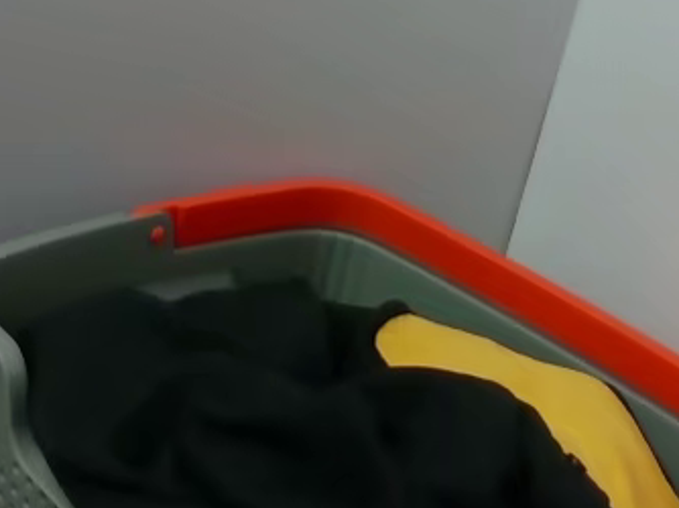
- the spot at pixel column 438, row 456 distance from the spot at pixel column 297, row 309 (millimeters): 189
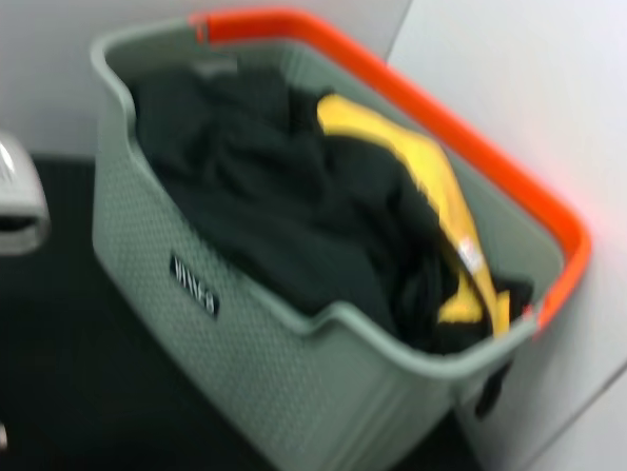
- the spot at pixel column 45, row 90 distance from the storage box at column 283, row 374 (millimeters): 381
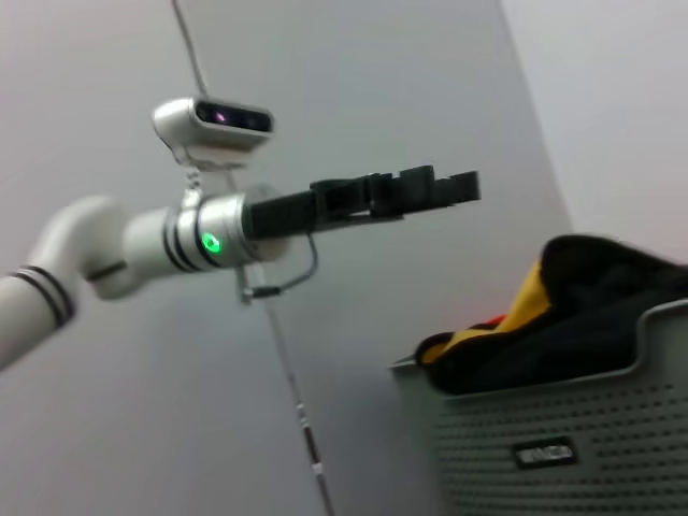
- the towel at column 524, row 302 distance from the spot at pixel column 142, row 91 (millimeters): 455
